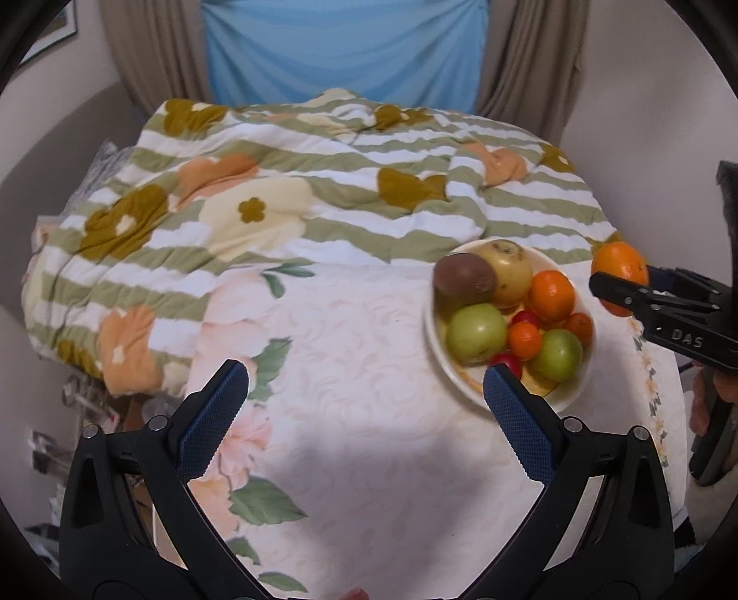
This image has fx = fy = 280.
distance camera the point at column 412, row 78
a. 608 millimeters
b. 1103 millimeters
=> b.
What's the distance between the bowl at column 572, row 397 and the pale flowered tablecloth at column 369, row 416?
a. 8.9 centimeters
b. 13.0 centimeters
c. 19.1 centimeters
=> c.
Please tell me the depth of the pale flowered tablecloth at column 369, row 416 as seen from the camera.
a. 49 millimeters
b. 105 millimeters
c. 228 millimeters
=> c.
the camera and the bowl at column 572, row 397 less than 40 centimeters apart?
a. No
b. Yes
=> b.
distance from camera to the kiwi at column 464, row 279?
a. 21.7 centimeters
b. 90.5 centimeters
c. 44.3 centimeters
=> a.
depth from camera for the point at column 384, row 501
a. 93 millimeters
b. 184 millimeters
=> b.
